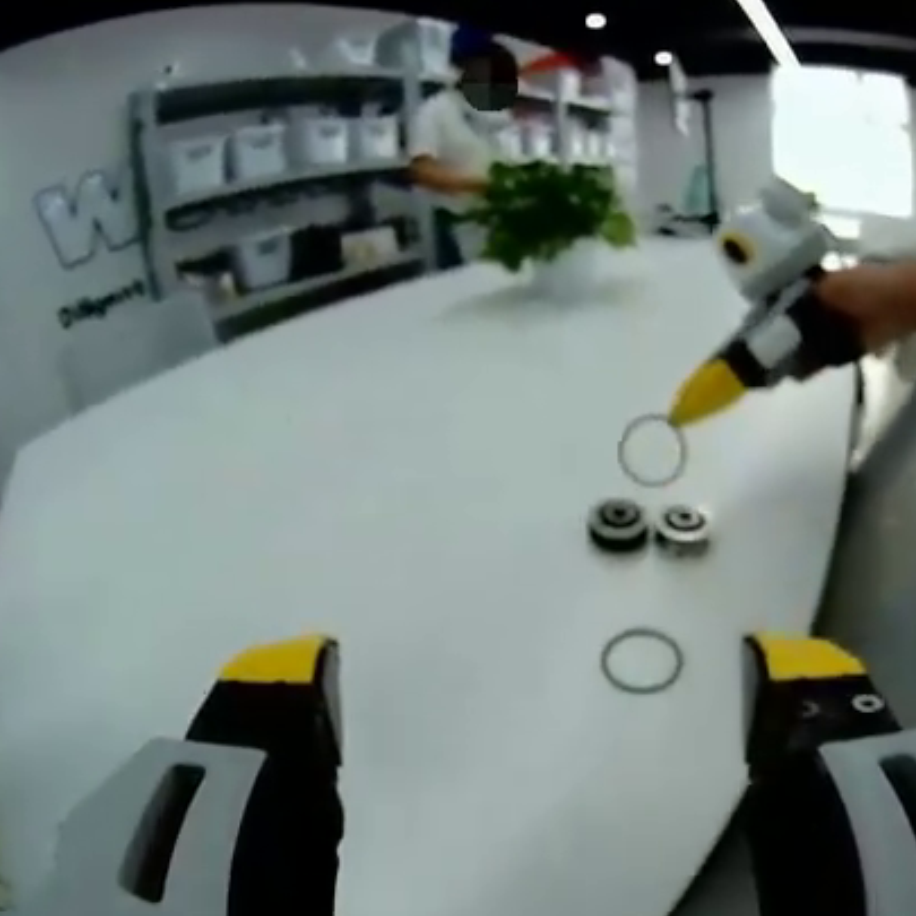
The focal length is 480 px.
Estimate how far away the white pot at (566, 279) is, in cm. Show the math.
True size ≈ 13.7 cm
Edges: (537, 290), (596, 261)
Size in the image = √((596 - 537)² + (290 - 261)²) = 66 px
Depth = focal length · true size / size in the image = 480 · 13.7 / 66 = 99.6 cm
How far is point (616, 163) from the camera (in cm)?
409.3
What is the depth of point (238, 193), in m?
1.734
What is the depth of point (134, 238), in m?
1.696
